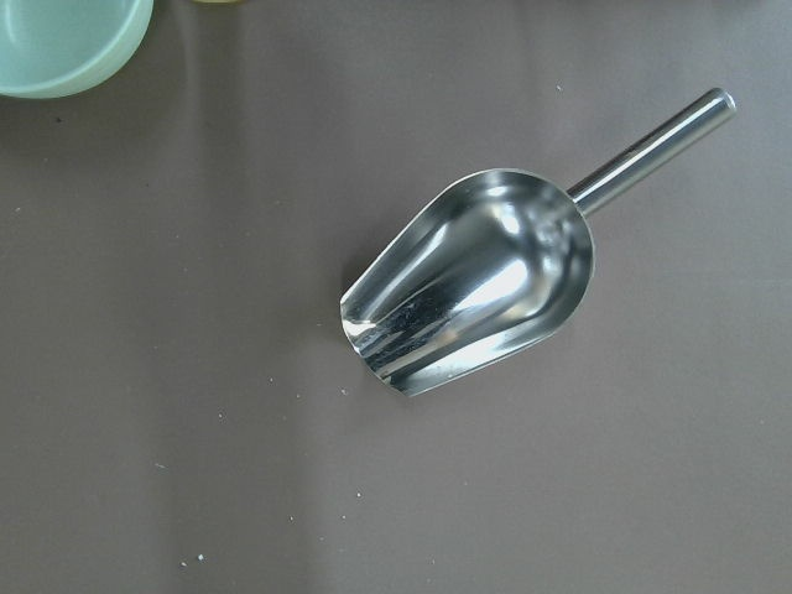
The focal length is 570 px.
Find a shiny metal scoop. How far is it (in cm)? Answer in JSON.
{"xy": [488, 271], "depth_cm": 31.9}
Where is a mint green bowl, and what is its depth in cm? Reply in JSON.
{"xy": [62, 46], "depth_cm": 33.1}
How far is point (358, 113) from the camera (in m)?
0.341
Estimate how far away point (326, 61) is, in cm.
34.0
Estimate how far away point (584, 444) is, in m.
0.347
